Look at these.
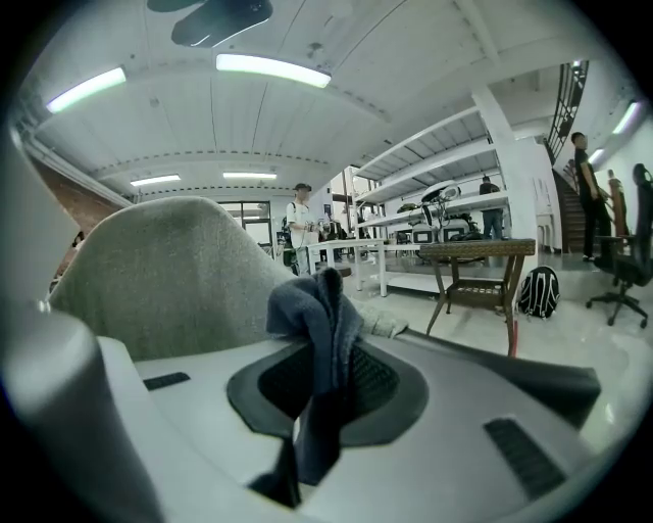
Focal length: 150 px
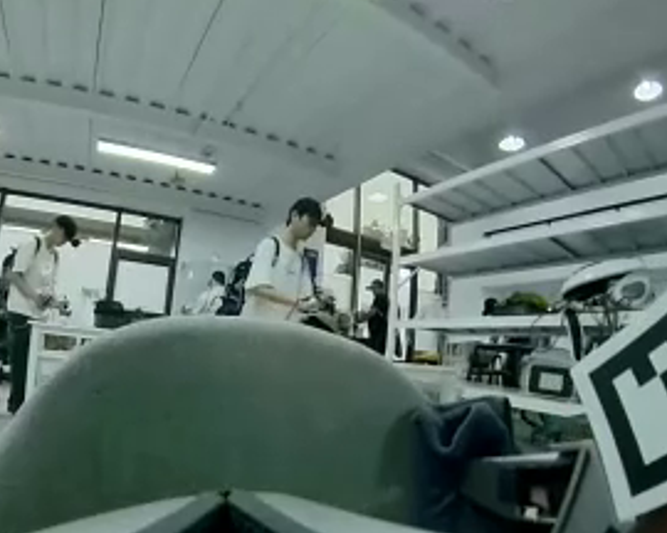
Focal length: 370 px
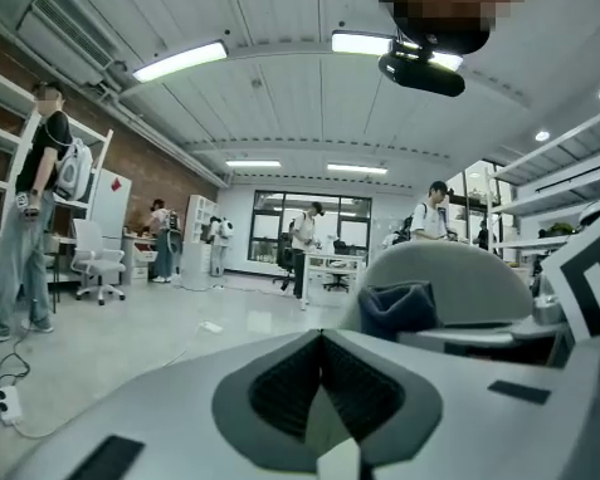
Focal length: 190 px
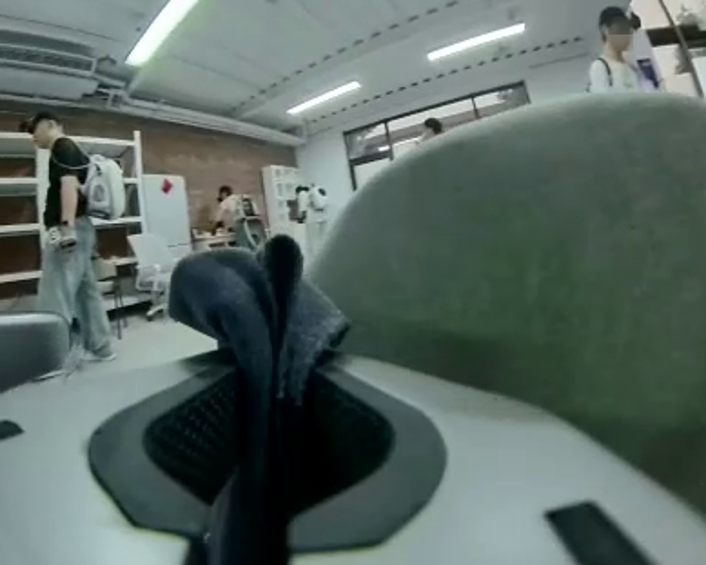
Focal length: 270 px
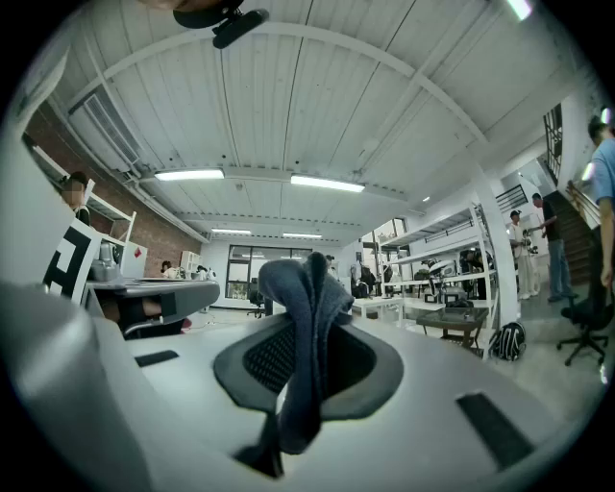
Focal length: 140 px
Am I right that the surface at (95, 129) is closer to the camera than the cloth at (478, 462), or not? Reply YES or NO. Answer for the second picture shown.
NO
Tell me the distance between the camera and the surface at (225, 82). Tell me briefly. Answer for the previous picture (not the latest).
The depth is 2.87 m.
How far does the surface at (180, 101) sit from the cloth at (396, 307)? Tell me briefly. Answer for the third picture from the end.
Just about 3.82 m.
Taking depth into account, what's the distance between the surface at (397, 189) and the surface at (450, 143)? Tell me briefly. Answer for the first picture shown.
Estimated: 0.94 m.
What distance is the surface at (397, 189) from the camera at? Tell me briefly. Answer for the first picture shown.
Looks like 1.93 m.
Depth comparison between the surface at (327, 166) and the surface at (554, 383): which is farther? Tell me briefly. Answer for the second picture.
That would be the surface at (327, 166).
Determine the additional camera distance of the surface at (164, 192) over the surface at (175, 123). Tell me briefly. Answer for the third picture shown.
Roughly 0.58 m farther from the camera.
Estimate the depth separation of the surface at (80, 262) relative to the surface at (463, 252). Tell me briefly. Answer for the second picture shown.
About 1.68 m further away.
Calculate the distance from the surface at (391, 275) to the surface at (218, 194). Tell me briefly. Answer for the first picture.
Roughly 5.24 m.
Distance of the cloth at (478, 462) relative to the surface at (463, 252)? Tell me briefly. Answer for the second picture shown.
Straight line: 2.21 m.
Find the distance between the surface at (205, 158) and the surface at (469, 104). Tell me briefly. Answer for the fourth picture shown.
It's about 4.62 m.
